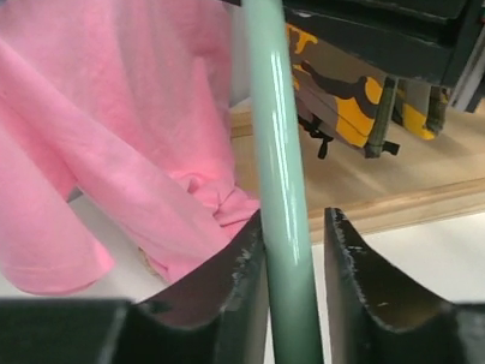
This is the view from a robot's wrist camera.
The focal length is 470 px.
I need to center on the fabric at x=95, y=90. Shift left or right?
(A) left
(B) right
(A)
What is the remaining forward travel for the fingers to reach the fabric at x=95, y=90?
(A) 370 mm
(B) 232 mm
(B)
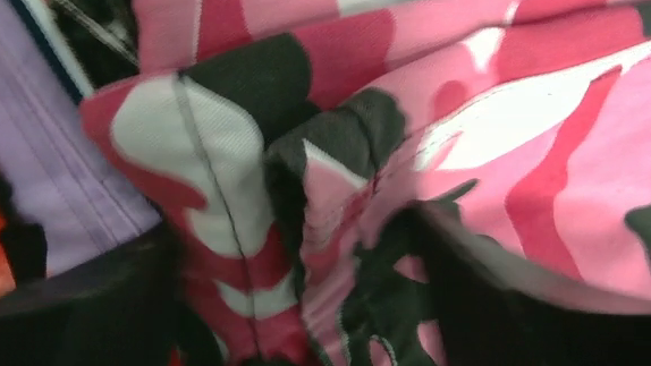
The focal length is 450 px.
I need to center on the fabric at x=18, y=77. Shift left or right?
(A) left
(B) right
(A)
What is the remaining forward travel for the fingers to reach the fabric at x=18, y=77?
(A) 81 mm
(B) 14 mm
(C) 25 mm
(D) 45 mm
(C)
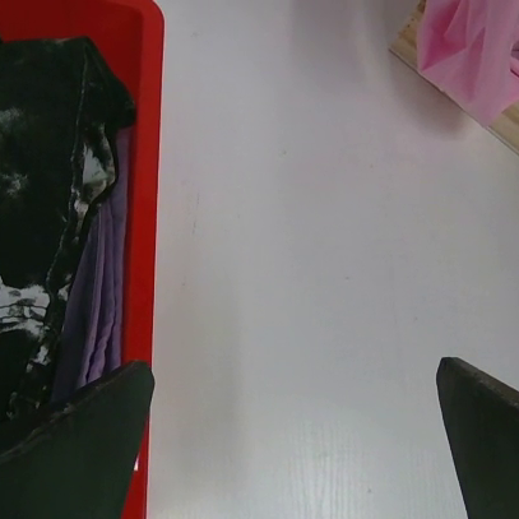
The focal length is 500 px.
I need to center on the fabric at x=471, y=41. Shift left or right?
(A) right
(B) left
(A)
What is the remaining forward travel for the fingers to reach the fabric at x=471, y=41?
(A) 635 mm
(B) 347 mm
(C) 190 mm
(B)
